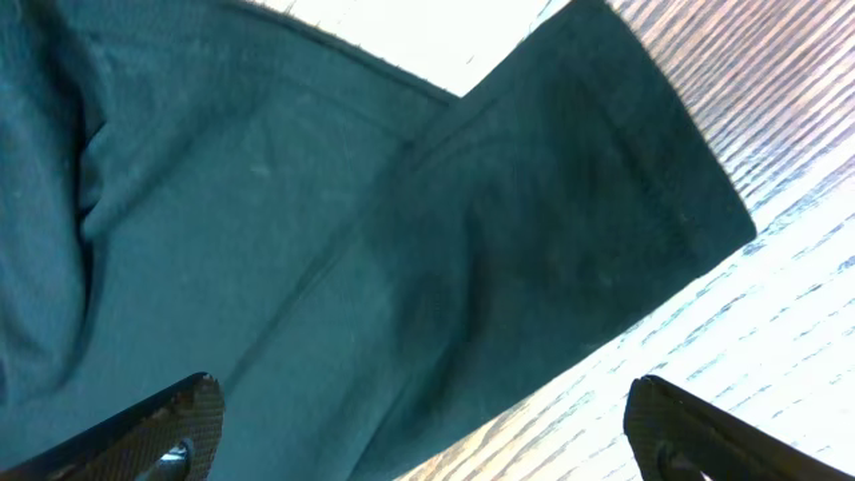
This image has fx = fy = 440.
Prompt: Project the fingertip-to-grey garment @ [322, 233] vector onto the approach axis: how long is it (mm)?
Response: Along the tool axis, the grey garment @ [322, 233] sits beyond the tool tip by 90 millimeters.

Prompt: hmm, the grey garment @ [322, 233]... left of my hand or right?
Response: Relative to the end effector, the grey garment @ [322, 233] falls on the left.

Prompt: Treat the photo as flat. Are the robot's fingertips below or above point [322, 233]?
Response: In the photo, the robot's fingertips are below point [322, 233].

